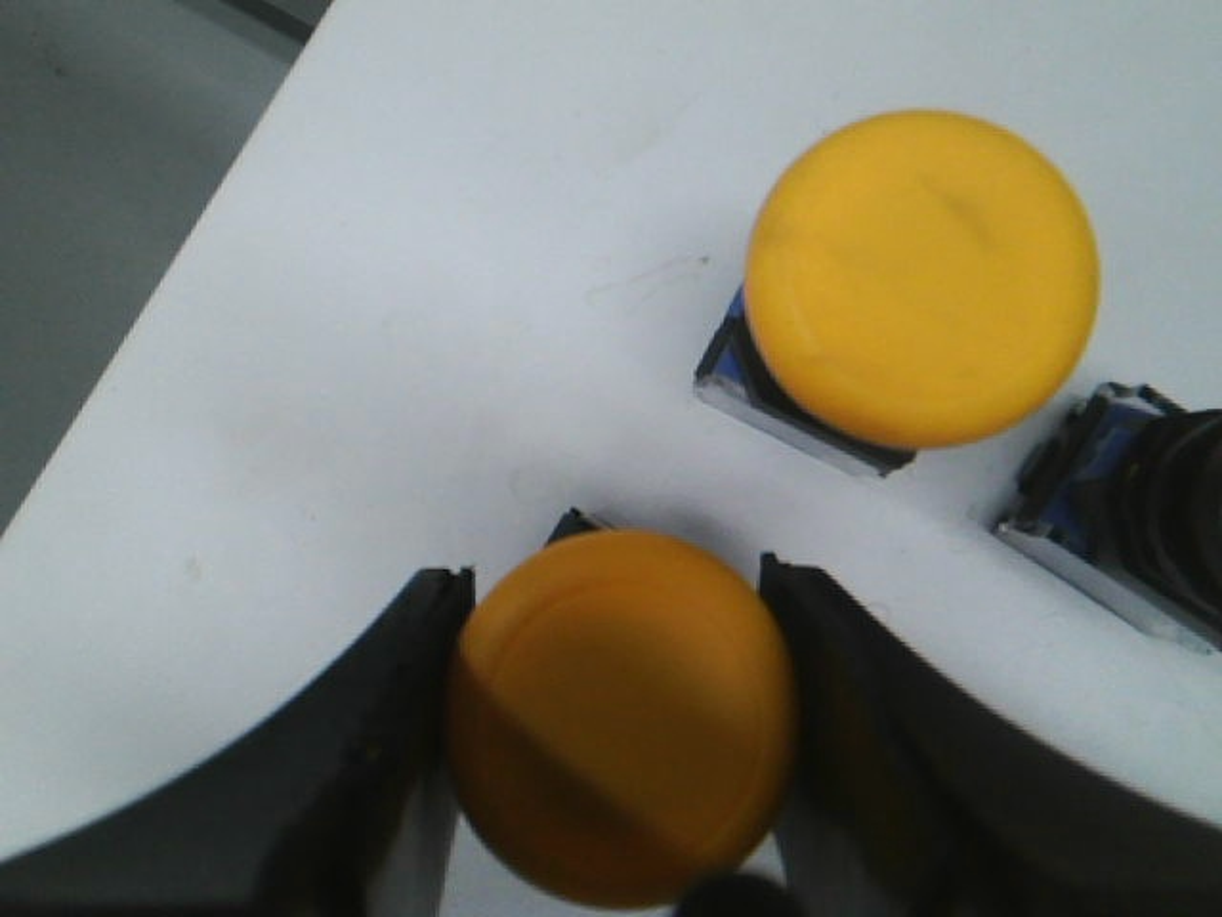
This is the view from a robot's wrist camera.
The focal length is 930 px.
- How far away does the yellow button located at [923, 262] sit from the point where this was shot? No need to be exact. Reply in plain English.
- Seen from the camera, the yellow button located at [923, 262] lies at a depth of 10 centimeters.
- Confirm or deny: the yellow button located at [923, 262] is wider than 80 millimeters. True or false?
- false
